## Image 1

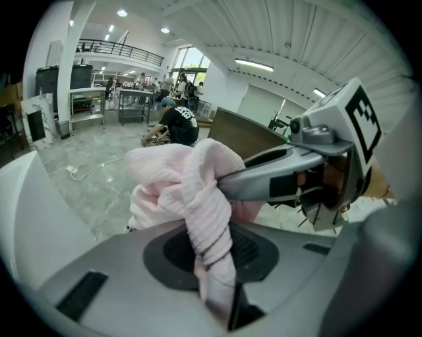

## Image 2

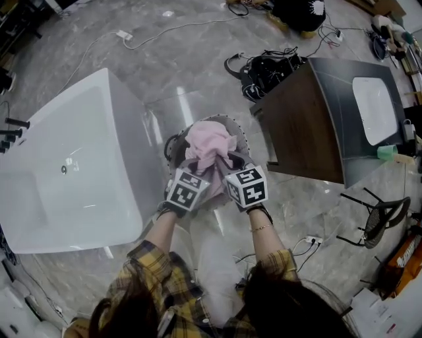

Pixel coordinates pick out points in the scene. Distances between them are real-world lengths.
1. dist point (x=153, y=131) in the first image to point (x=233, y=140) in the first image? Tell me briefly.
approx 1.18 m
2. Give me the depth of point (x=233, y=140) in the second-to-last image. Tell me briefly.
Roughly 0.46 m from the viewpoint.
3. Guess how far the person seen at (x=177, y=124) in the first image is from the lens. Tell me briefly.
1.26 m, roughly.
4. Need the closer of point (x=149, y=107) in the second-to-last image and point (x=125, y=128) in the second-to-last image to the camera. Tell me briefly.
Point (x=125, y=128) in the second-to-last image is nearer the lens.
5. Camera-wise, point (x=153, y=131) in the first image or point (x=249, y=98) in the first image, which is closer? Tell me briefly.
Point (x=153, y=131) in the first image is closer.
